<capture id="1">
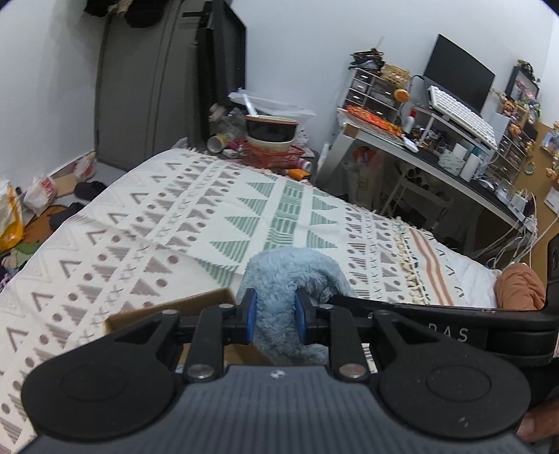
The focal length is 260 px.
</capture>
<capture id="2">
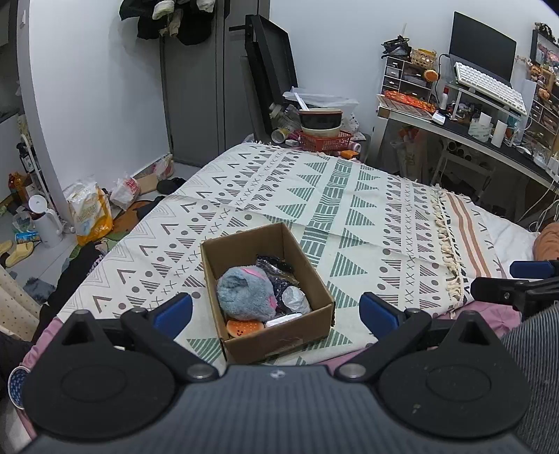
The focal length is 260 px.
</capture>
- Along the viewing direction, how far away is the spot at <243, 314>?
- About 0.362 m.
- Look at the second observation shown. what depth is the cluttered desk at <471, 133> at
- 0.662 m, roughly.
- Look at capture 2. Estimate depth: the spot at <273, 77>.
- Approximately 0.857 m.
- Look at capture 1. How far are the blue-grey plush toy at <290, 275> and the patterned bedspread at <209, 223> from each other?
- Close to 0.401 m.
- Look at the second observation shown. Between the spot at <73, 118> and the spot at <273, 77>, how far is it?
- Approximately 1.040 m.
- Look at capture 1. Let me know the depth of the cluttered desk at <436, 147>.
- 0.872 m, roughly.
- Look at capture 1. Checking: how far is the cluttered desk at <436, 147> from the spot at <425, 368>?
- The distance is about 1.090 m.
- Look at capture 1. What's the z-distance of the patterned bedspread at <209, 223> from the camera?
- 0.520 m, roughly.
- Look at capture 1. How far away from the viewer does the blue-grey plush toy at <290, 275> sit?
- Approximately 0.149 m.
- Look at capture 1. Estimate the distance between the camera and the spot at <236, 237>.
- It's about 0.511 m away.
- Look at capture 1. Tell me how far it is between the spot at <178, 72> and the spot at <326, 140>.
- It comes to 0.800 m.
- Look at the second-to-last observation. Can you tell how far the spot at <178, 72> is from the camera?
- Its depth is about 1.031 m.
